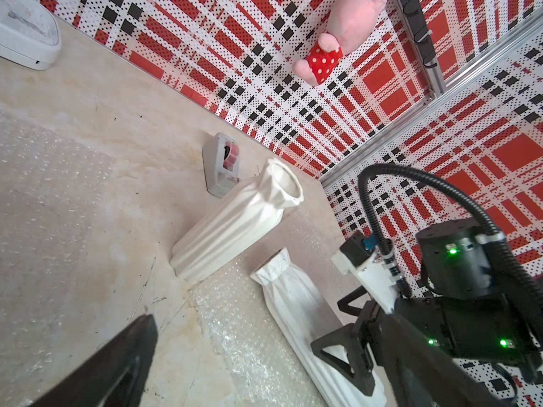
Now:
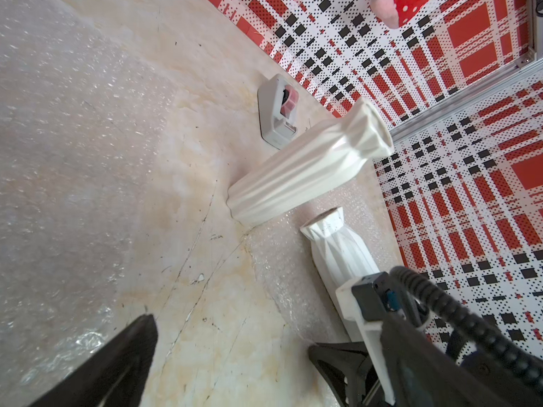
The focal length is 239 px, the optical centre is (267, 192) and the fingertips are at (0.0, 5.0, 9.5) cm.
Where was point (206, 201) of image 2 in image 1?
[147, 264]
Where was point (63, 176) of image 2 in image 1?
out of view
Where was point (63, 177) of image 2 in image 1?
out of view
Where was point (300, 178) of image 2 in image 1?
[228, 233]
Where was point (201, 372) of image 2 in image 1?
out of view
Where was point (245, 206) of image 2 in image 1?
[188, 263]
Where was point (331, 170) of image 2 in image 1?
[252, 223]
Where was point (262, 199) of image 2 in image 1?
[201, 255]
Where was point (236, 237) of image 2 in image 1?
[181, 295]
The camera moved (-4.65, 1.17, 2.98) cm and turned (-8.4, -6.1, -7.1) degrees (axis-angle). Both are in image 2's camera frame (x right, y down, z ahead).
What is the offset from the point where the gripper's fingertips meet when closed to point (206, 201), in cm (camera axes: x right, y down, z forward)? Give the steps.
Match in image 1: (147, 264)
Lens distortion: small
Corrected for the turn = (147, 264) rotated by (8.4, 6.1, 7.1) degrees = (175, 212)
Parallax in x = 175 - 206 = -31 px
Pixels from centre = 175 - 267 = -92 px
Depth = (focal length * move right - pixels from centre * move ahead) / parallax = (239 * (-4.65) - (-92) * 2.98) / (-31) = (-1111.35 - (-274.16)) / (-31) = -837.19 / (-31) = 27.0 cm
Right of the camera = (x - centre x) * depth / focal length = (206 - 267) * 27.0 / 239 = -6.9 cm
Down from the camera = (y - centre y) * depth / focal length = (201 - 192) * 27.0 / 239 = 1.0 cm
From the fingertips = (right, down, depth) - fingertips = (-6.9, 1.0, 27.0) - (0.0, 5.0, 9.5) = (-6.9, -4.0, 17.5) cm
If I closed now, would that point be between the fingertips? no
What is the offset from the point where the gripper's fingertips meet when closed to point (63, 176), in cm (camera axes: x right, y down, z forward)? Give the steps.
Match in image 1: out of view, so can't triangulate
Depth ≈ 18.6 cm
Right of the camera = (x - centre x) * depth / focal length = (63 - 267) * 18.6 / 239 = -15.9 cm
Down from the camera = (y - centre y) * depth / focal length = (176 - 192) * 18.6 / 239 = -1.2 cm
From the fingertips = (right, down, depth) - fingertips = (-15.9, -1.2, 18.6) - (0.0, 5.0, 9.5) = (-15.9, -6.2, 9.1) cm
If I closed now, would that point be between the fingertips? no
